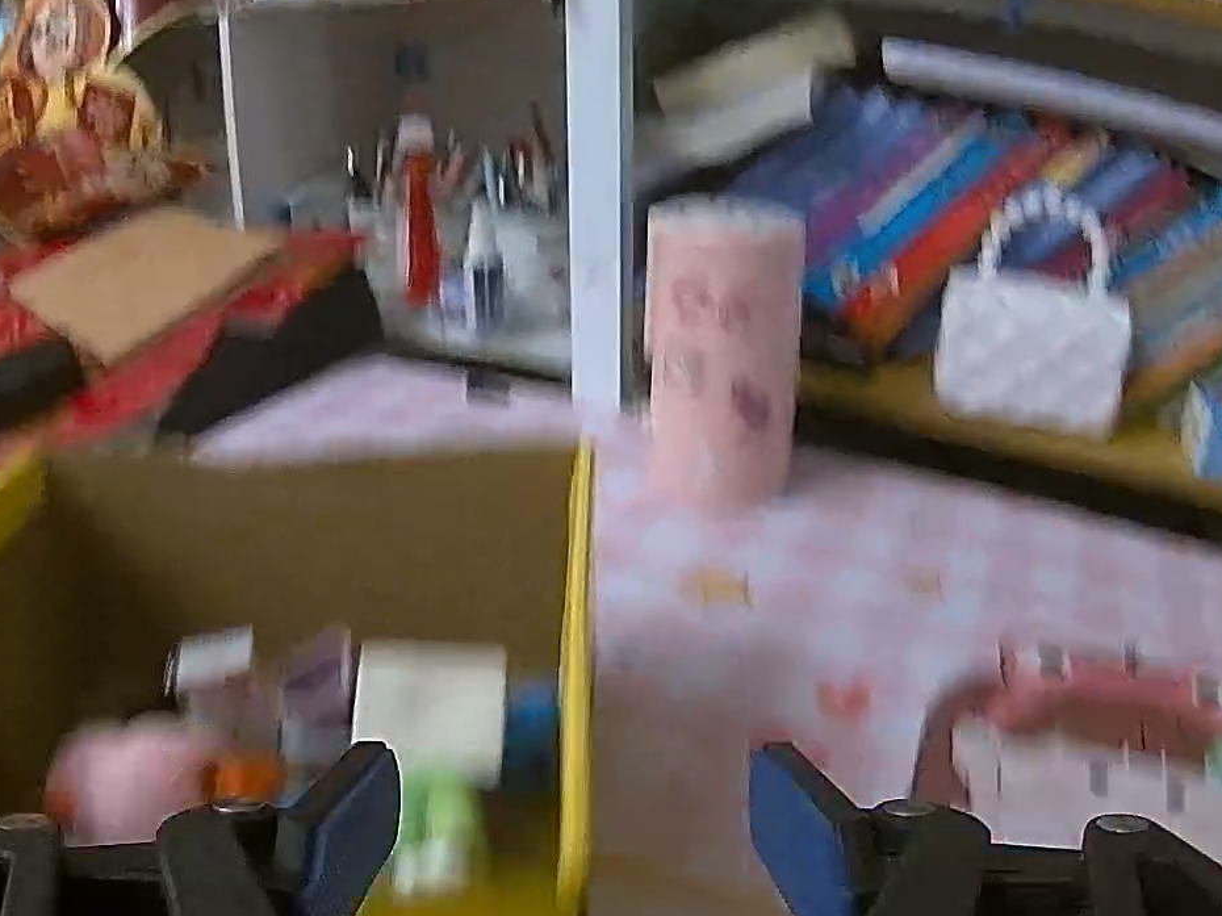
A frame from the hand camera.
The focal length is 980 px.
(1) Which way does the pink plush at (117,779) need to move, left or right, to be horizontally centred in the photo?
Solution: Right
(2) For moving the pink cup to the pink plush, state the direction in the image: up or down.
Solution: Down
(3) Is the pink cup found to the left or right of the pink plush in this wrist-cam image?
Solution: Right
(4) Which way does the pink plush need to move relative to the camera to reach the pink cup, farther or closer?
Solution: Farther
(5) Estimate the width of the pink cup: is it above 13 cm? Reply YES or NO.
Solution: NO
